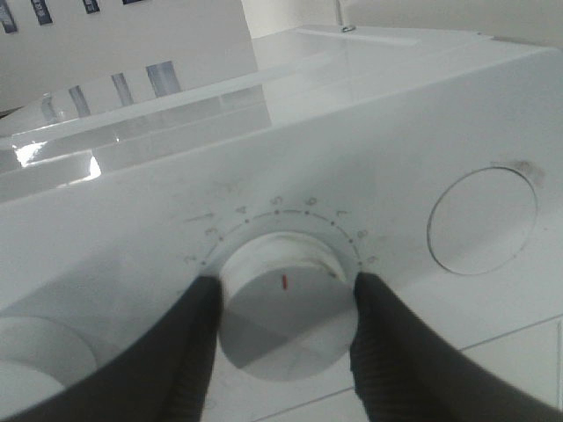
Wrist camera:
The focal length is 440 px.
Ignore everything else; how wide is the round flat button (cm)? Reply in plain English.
About 3.6 cm.
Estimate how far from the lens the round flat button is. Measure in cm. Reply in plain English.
The depth is 13.2 cm.
